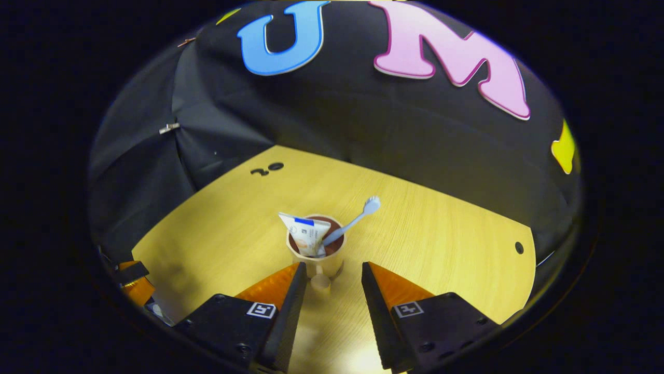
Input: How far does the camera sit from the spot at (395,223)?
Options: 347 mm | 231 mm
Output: 347 mm
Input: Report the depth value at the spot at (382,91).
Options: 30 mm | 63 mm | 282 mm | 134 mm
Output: 282 mm
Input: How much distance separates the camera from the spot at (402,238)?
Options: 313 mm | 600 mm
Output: 313 mm
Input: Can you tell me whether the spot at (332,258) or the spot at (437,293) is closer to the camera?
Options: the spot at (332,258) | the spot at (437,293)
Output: the spot at (332,258)
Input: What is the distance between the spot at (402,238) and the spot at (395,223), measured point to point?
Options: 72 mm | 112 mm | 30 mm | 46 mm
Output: 46 mm
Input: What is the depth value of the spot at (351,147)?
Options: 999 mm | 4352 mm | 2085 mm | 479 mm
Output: 479 mm
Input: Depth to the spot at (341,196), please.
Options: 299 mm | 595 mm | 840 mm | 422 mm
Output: 422 mm
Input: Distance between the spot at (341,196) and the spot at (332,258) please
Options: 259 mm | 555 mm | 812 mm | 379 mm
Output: 259 mm
